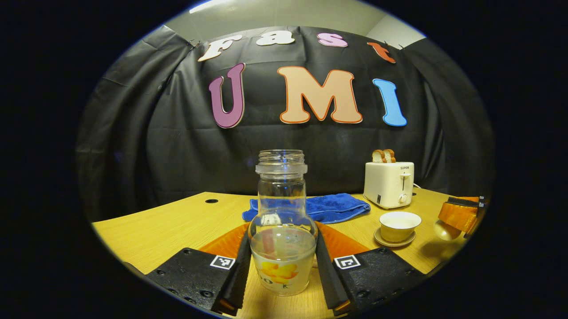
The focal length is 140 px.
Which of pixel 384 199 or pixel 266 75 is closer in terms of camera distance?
pixel 384 199

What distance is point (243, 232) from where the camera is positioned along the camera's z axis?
111 millimetres

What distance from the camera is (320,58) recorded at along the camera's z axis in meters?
0.499

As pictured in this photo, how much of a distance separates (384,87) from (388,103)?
107 mm

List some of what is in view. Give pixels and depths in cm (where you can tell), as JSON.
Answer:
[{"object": "uncovered teacup", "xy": [399, 224]}, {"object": "white toaster", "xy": [389, 184], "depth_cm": 31.8}, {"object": "wooden worktop", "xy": [177, 226], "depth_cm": 25.9}, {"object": "blue towel", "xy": [330, 206], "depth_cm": 36.5}, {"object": "water bottle", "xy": [282, 221]}]

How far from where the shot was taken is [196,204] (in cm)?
45.4

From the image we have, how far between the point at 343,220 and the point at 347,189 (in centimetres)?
26.0

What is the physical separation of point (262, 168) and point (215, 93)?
2.135 feet

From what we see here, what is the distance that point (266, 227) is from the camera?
0.095 meters

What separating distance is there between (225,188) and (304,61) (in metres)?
0.769

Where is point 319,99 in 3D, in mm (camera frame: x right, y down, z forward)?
(146, -286, 506)

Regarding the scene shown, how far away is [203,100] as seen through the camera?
0.551 metres

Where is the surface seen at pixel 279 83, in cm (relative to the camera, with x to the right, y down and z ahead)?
(-1.5, -38.4, 51.6)

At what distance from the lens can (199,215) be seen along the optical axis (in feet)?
1.143

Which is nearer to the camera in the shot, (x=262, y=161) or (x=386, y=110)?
(x=262, y=161)

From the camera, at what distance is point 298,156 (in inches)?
3.87

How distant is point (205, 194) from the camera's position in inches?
23.29

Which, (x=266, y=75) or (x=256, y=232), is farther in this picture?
(x=266, y=75)
